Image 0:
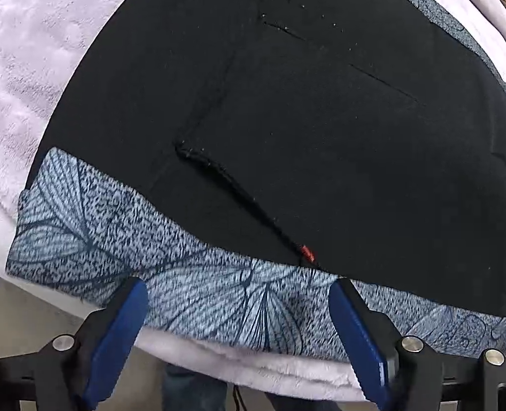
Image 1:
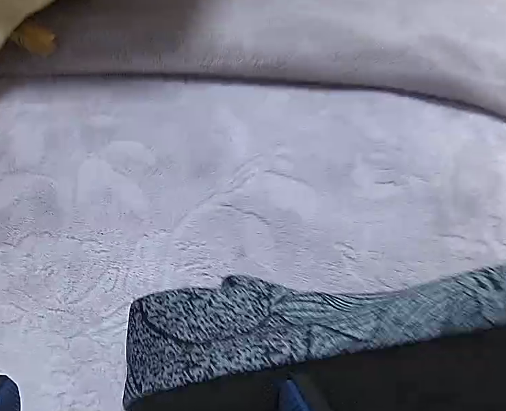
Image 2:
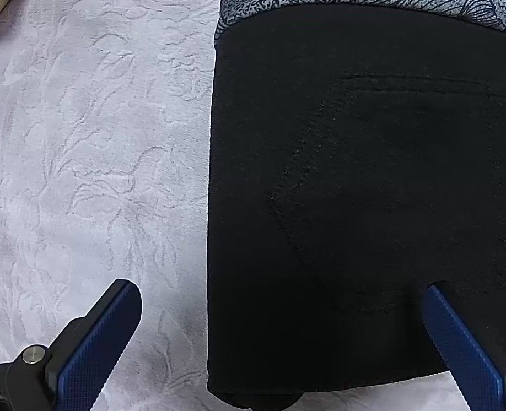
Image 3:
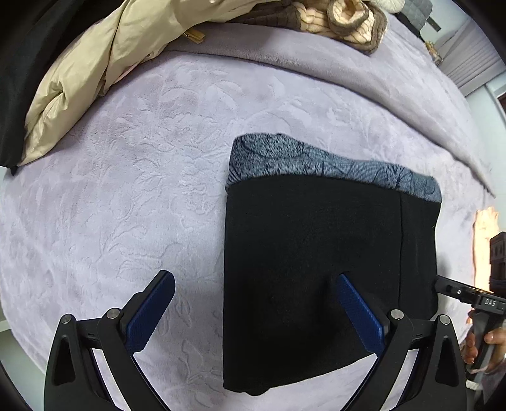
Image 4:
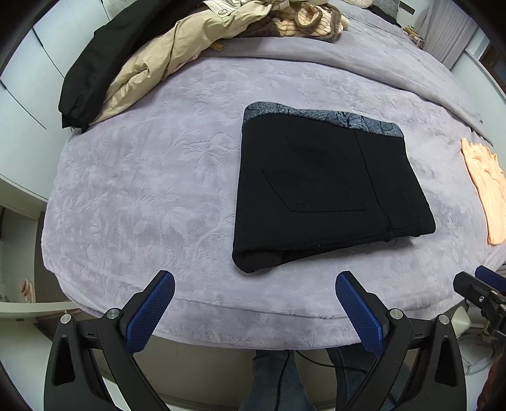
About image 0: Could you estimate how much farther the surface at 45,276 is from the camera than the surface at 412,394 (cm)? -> Approximately 4.2 cm
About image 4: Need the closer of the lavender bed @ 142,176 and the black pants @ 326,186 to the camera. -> The black pants
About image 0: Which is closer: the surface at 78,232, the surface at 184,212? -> The surface at 78,232
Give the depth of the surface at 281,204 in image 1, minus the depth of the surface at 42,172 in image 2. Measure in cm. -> -5.4 cm
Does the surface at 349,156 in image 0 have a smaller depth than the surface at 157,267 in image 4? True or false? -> True
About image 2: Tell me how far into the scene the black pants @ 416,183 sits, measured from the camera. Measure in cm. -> Approximately 12.6 cm
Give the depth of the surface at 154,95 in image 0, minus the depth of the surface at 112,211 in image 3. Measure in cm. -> -4.0 cm
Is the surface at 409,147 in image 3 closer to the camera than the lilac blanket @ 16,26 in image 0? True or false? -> False
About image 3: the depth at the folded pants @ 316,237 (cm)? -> Approximately 13.4 cm
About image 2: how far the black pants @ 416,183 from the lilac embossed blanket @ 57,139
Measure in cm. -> Approximately 23.5 cm
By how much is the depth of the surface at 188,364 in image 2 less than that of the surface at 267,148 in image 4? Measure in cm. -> 3.4 cm
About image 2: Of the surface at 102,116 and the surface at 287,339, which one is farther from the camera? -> The surface at 102,116
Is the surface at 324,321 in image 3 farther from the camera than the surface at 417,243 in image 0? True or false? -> False
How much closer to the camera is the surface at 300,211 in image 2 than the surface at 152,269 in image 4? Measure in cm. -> 10.6 cm
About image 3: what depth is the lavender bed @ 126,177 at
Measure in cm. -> Approximately 18.0 cm
